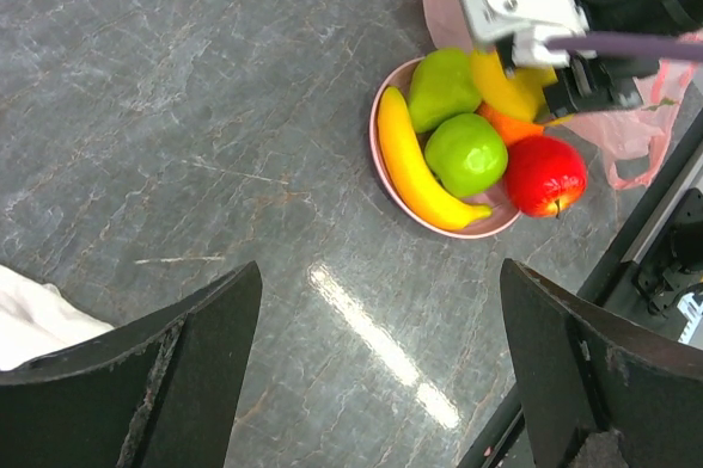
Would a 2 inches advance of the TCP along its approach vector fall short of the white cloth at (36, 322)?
Yes
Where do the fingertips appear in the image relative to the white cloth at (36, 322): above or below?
Above
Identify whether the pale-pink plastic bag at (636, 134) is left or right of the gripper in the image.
Right
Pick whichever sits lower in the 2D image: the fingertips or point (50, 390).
Point (50, 390)
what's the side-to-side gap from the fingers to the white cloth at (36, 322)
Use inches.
Left by 9.4 inches
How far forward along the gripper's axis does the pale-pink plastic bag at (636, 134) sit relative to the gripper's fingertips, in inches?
Roughly 10.9 inches
